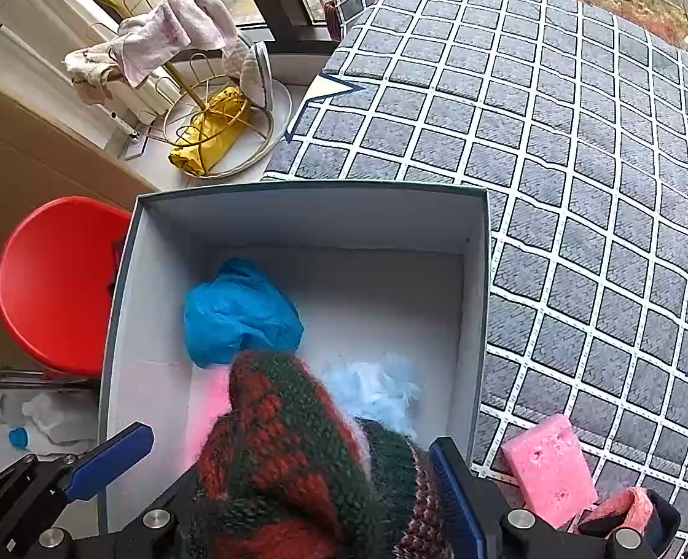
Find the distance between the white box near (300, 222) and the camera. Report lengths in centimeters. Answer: ~23.3 centimeters
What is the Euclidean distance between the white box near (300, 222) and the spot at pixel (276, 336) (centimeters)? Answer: ~7.3 centimeters
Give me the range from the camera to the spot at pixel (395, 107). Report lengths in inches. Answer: ~11.8 inches
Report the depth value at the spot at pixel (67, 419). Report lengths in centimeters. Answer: ~76.2 centimeters
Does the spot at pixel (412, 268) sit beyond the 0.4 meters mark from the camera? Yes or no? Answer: no
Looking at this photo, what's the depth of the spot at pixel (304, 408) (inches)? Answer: ~2.6 inches
